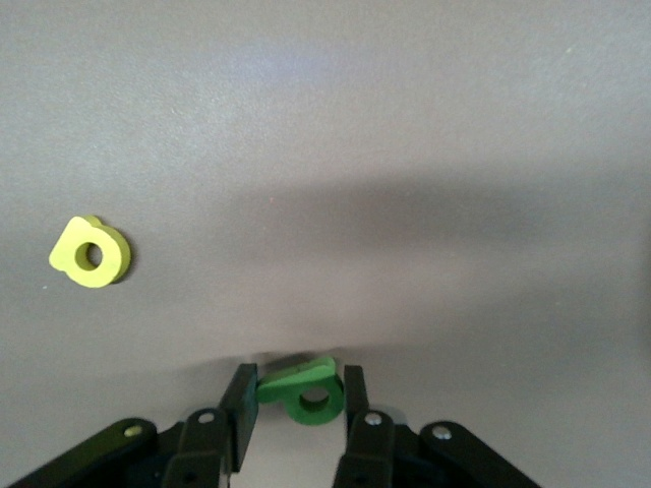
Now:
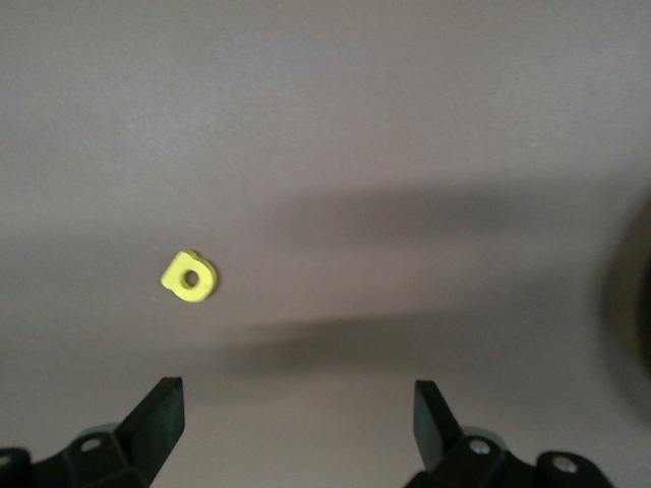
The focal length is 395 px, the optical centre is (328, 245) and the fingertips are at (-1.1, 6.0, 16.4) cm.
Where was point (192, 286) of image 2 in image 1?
[95, 266]
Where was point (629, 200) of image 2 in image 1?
out of view
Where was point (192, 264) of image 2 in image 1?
[93, 235]
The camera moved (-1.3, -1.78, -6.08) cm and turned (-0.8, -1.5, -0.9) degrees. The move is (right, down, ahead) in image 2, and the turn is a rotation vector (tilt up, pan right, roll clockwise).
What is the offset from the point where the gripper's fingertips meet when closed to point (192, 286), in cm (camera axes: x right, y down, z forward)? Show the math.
In image 1: (95, 266)
Lens distortion: small
With the camera's turn undone = (95, 266) rotated by (0.8, 1.5, 0.9) degrees = (109, 257)
Disparity in x = 109 − 192 = -83 px
Pixels from centre = 109 − 328 = -219 px
Depth = (focal length × move right − pixels from centre × move ahead) / disparity = (395 × (-1.3) − (-219) × (-6.08)) / (-83) = (-513.5 − 1331.52) / (-83) = -1845.02 / (-83) = 22.2 cm
Right of the camera = (x − centre x) × depth / focal length = (192 − 328) × 22.2 / 395 = -7.6 cm
Down from the camera = (y − centre y) × depth / focal length = (286 − 245) × 22.2 / 395 = 2.3 cm
Offset = (right, down, depth) − fingertips = (-7.6, 2.3, 22.2) − (-1.1, 6.0, 16.4) = (-6.5, -3.7, 5.8) cm
Between the fingers? no
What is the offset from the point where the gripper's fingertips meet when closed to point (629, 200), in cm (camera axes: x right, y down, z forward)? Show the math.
In image 1: out of view, so can't triangulate
Depth ≈ 20.7 cm
Right of the camera ≈ 16.0 cm
Down from the camera ≈ -2.4 cm
Offset = (right, down, depth) − fingertips = (16.0, -2.4, 20.7) − (-1.1, 6.0, 16.4) = (17.1, -8.4, 4.3) cm
Between the fingers? no
